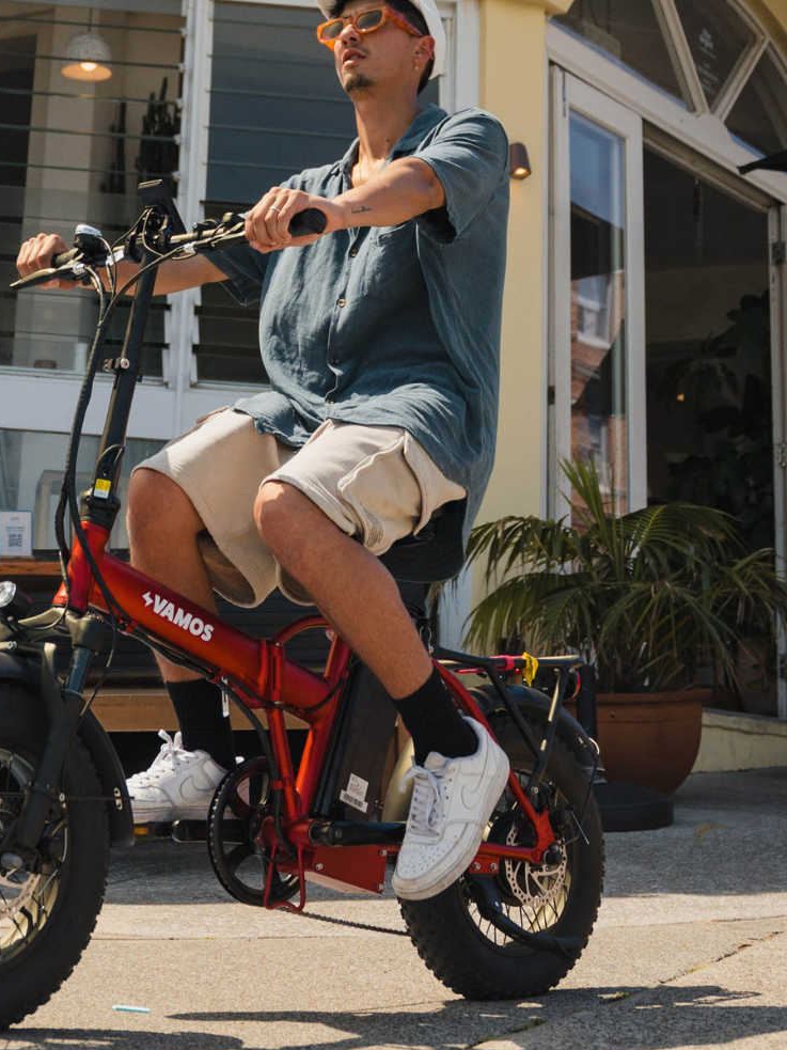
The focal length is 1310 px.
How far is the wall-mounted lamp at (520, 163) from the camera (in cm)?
551.2
